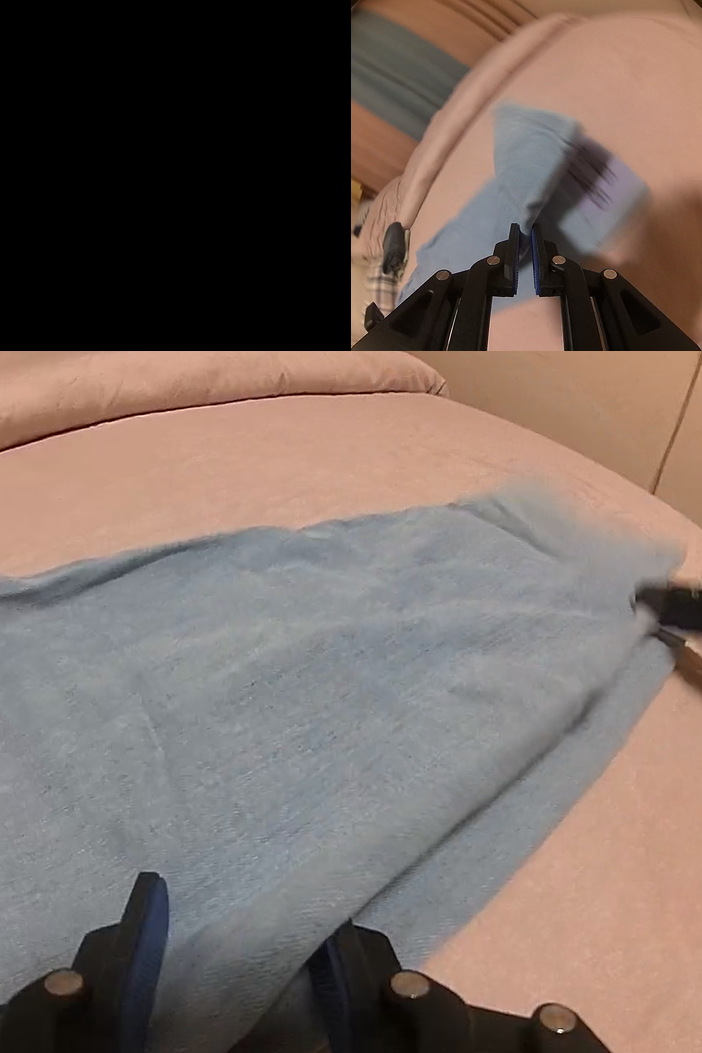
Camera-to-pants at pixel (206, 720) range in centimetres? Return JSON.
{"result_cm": 15.3}
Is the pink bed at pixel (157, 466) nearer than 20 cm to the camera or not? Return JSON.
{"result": false}
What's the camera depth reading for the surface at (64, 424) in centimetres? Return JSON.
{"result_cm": 41.0}
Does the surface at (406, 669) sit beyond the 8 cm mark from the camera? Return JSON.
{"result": true}
